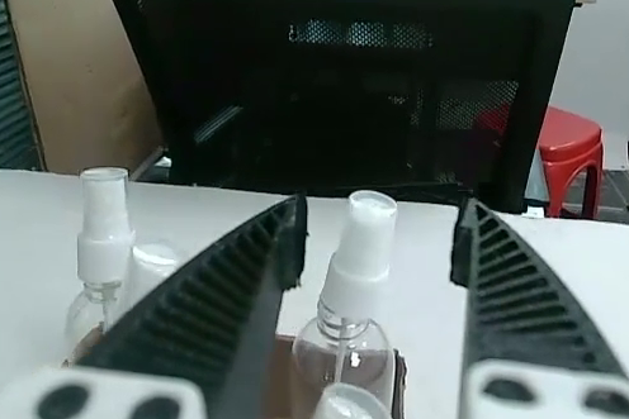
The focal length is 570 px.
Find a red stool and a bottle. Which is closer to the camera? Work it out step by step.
Red stool: at (571, 147), depth: about 149.9 cm
Bottle: at (105, 237), depth: about 22.9 cm
Compare the depths: 22.9 < 149.9
Answer: bottle
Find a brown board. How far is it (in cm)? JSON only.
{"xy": [89, 98], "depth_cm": 145.5}
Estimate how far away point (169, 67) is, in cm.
69.0
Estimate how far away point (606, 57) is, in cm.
216.0
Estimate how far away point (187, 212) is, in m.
0.493
